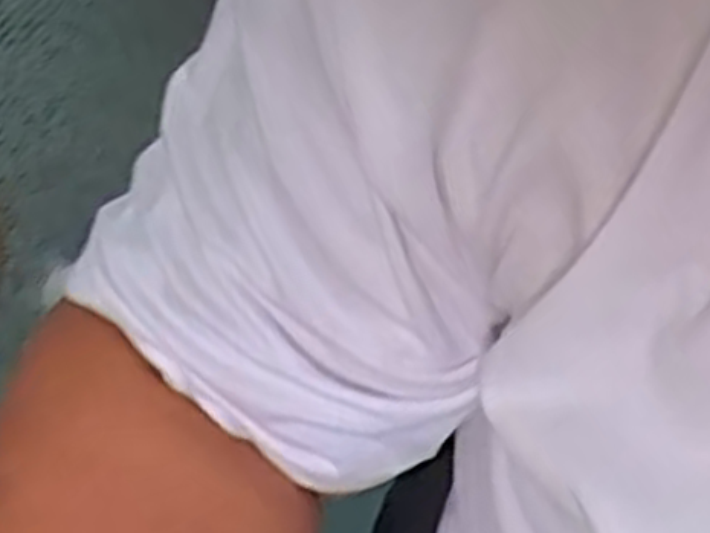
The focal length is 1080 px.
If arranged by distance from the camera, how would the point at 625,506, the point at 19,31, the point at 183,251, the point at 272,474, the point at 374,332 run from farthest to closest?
the point at 19,31 > the point at 272,474 > the point at 183,251 > the point at 374,332 > the point at 625,506

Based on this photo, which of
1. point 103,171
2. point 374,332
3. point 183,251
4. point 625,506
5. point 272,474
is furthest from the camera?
point 103,171

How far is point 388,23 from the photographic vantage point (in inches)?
7.74

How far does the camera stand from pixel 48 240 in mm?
1329

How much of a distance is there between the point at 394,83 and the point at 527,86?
0.025 meters

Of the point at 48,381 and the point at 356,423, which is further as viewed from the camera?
the point at 48,381

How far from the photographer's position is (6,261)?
1255 mm

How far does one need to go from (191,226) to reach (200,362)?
0.034 meters

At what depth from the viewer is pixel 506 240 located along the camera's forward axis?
0.201m

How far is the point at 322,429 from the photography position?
0.259 metres

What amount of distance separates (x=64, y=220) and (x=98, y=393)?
3.643 feet

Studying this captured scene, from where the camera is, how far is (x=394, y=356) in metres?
0.234

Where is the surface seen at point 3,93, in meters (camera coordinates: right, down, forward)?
(-0.396, -0.195, 1.222)

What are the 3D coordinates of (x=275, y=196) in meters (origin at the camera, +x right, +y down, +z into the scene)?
(-0.017, -0.015, 0.236)

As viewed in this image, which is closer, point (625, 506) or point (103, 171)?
point (625, 506)

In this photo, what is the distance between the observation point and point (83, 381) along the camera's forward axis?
283 mm

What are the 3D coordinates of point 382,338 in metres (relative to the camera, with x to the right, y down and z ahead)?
(0.006, 0.015, 0.232)

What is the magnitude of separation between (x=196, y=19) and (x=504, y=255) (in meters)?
1.511

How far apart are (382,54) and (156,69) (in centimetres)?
139.4

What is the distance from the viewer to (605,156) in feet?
0.587

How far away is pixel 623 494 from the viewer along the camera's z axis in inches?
7.24

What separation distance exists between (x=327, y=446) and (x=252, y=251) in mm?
55
